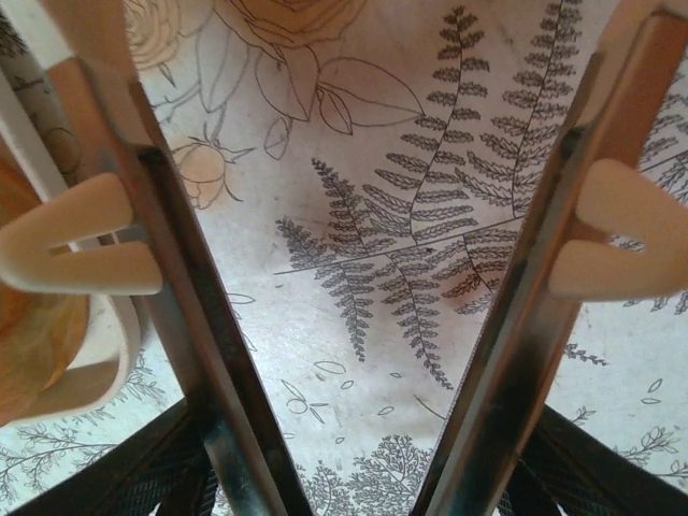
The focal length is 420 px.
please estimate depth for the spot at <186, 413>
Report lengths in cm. Maybe 8.0 cm.
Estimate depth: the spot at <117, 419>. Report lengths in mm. Close to 153 mm.
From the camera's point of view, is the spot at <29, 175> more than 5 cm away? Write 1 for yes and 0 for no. 1
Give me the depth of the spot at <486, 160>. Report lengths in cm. The spot at <486, 160> sits about 9.8 cm away.
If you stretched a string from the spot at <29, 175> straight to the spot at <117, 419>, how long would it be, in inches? About 3.8 in, straight-line.
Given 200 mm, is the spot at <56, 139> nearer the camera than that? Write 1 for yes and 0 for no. 1
